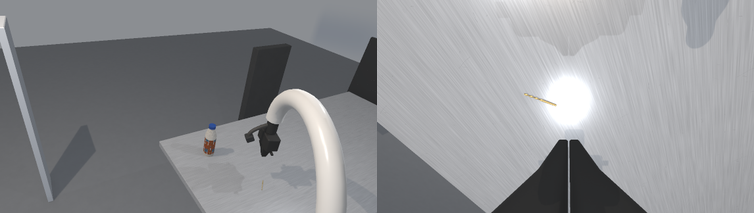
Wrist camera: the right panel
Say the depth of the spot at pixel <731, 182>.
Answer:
278 mm
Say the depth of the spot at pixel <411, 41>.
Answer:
178 mm
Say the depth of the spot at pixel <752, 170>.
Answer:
263 mm
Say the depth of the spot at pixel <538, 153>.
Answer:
256 mm
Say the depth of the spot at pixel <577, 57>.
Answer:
182 mm
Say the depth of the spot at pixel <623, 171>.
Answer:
271 mm
